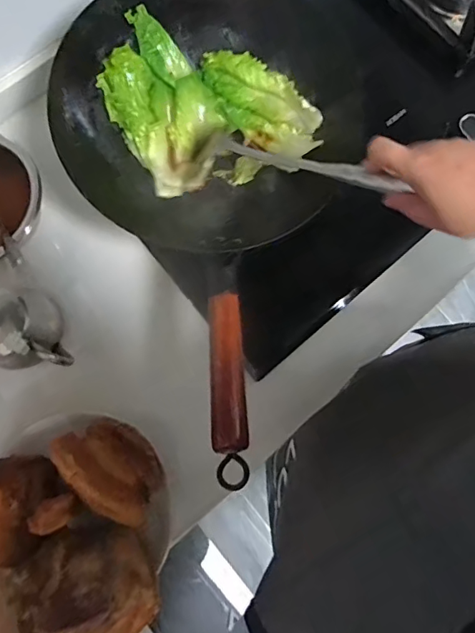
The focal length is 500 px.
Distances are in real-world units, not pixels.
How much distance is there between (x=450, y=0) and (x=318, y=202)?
40.9 cm

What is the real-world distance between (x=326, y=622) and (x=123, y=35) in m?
0.592

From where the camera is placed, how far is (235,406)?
0.465 metres

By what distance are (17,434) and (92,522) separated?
0.139m

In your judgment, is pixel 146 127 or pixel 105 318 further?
pixel 105 318

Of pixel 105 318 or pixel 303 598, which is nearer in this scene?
pixel 303 598

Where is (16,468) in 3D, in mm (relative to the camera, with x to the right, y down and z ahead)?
(-235, 157, 577)

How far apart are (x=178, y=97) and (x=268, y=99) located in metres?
0.111

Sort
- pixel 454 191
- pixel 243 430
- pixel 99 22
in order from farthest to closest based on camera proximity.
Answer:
pixel 99 22 → pixel 243 430 → pixel 454 191

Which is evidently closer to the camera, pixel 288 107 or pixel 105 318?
pixel 288 107

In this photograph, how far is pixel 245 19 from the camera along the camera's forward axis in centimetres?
56.3

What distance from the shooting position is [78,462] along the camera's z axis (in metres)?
0.573

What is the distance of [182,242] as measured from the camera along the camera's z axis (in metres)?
0.528

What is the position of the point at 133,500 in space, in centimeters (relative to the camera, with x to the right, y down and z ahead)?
(-10.9, 19.0, 57.2)

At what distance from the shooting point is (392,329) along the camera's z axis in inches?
28.40

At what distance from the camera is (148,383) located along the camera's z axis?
67.9 cm

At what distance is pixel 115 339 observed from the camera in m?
0.681

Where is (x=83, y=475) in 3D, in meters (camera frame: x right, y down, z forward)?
(-0.162, 0.163, 0.570)

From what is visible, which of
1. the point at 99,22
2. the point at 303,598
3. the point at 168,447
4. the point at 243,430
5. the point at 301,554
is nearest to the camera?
the point at 303,598

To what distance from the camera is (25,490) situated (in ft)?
1.884

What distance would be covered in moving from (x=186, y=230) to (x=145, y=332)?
0.202m

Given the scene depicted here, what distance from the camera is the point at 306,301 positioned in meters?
0.665

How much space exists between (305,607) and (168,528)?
1.277 feet
